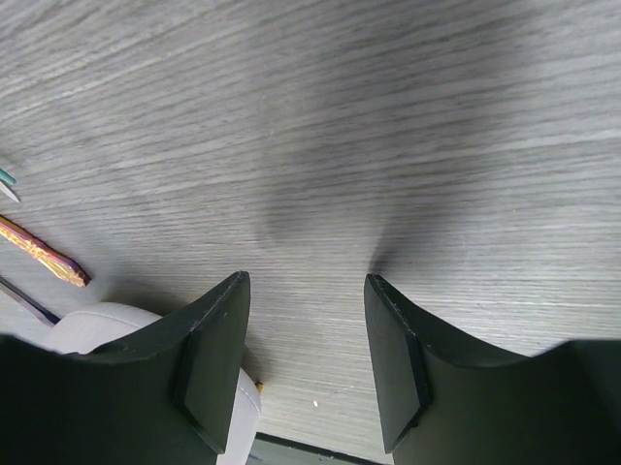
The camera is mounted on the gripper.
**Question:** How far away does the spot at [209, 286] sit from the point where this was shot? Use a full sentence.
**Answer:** From the lens, the spot at [209, 286] is about 20.1 centimetres away.

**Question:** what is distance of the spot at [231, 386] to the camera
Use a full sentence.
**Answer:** Relative to the camera, the spot at [231, 386] sits at a depth of 11.7 centimetres.

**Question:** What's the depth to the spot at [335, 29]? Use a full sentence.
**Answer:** As far as I can tell, the spot at [335, 29] is 9.3 centimetres from the camera.

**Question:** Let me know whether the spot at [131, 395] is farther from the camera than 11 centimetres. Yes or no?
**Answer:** no

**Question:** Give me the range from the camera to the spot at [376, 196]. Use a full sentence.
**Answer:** The distance between the lens and the spot at [376, 196] is 12.4 centimetres.

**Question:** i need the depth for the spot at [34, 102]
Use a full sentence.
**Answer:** The camera's distance to the spot at [34, 102] comes out to 14.6 centimetres.

